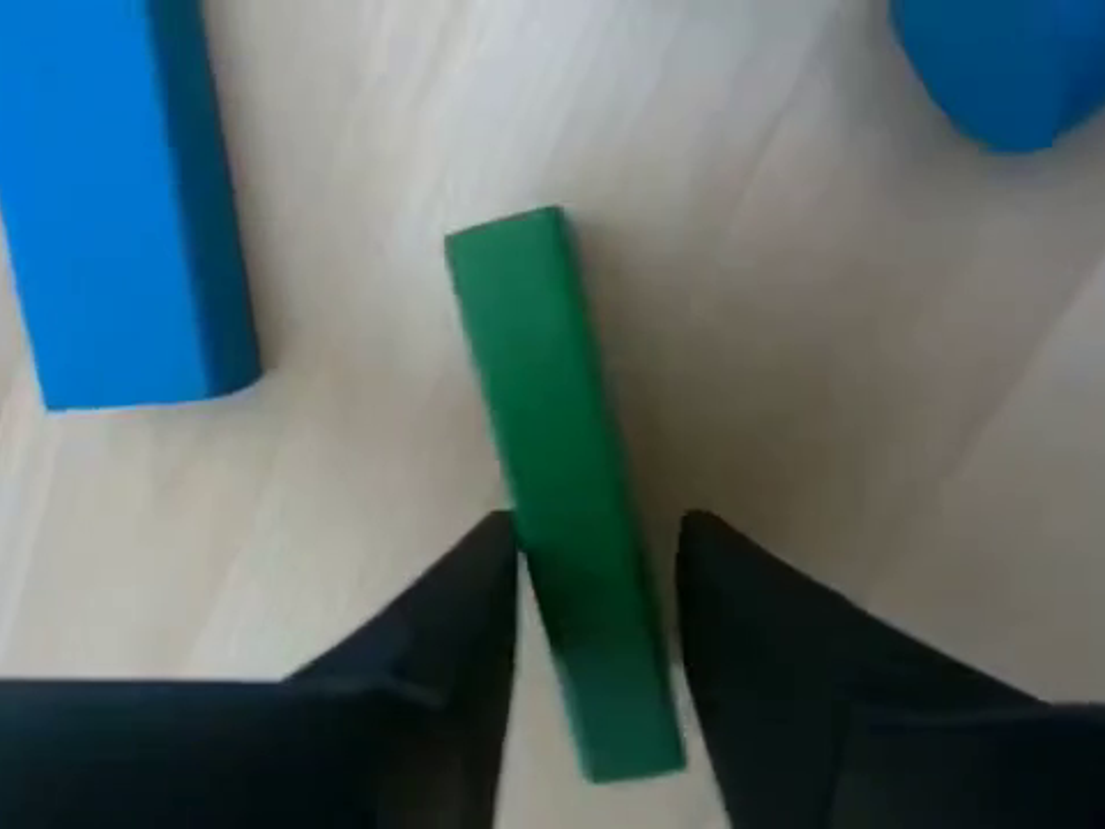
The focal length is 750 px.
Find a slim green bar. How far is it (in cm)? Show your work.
Location: (562, 487)
Opposite edges: (503, 219), (634, 779)
Size in the image = sqrt((634 - 503)**2 + (779 - 219)**2) = 575 px
Actual size ~ 7.7 cm
Depth = focal length * actual size / size in the image = 750 * 7.7 / 575 = 10.0 cm
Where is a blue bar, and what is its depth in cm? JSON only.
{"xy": [104, 194], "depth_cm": 9.9}
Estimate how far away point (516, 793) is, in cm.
12.9
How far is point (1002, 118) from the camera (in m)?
0.083
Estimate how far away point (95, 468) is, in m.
0.126
